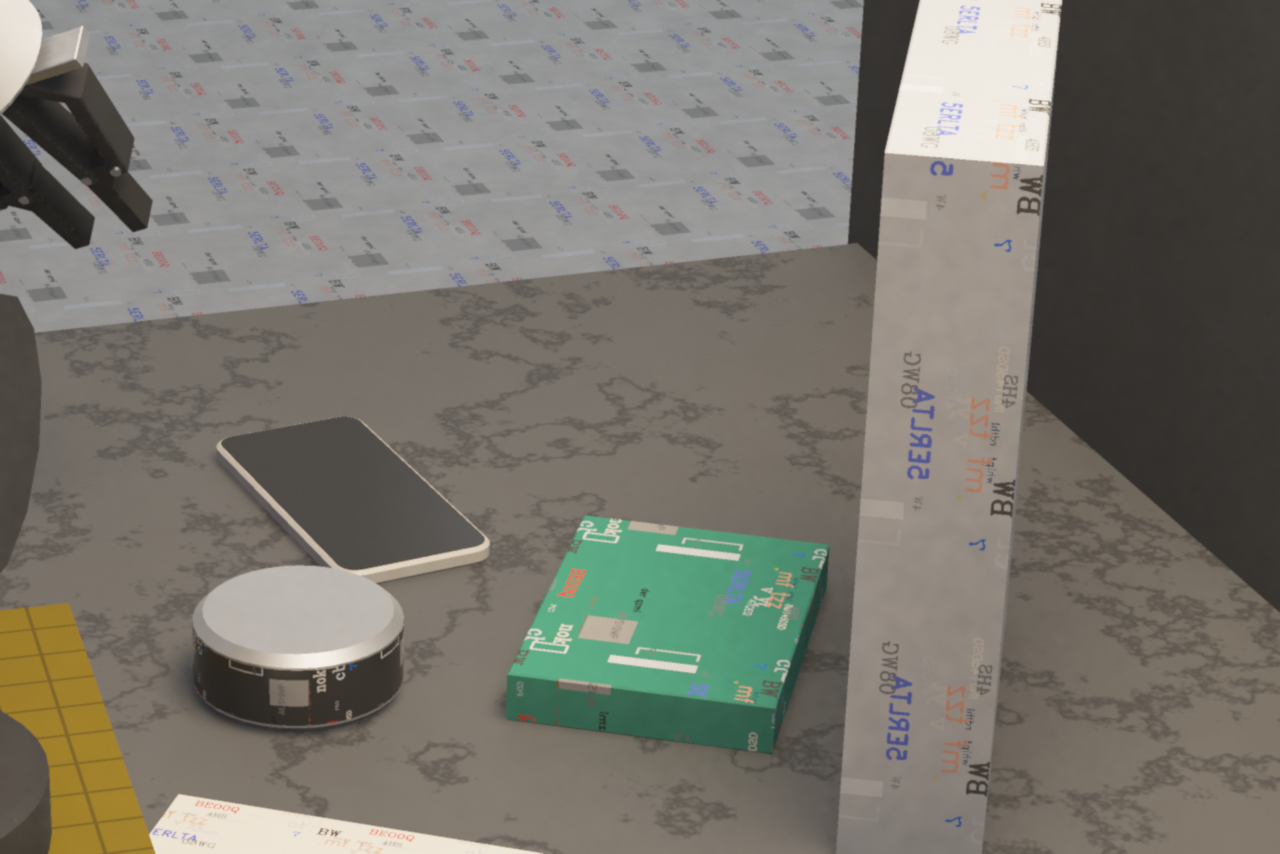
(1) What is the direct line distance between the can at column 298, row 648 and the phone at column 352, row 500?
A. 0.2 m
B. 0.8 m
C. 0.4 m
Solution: A
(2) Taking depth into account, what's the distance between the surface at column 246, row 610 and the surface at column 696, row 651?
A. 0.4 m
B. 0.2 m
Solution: B
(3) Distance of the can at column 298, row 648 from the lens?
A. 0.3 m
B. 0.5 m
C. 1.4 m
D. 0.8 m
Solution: C
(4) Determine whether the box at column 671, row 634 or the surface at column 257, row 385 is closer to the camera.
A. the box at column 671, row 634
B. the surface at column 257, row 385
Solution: A
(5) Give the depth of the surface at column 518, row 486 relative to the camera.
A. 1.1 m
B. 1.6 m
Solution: B
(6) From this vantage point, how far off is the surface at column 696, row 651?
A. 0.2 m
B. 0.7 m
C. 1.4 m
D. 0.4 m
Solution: C
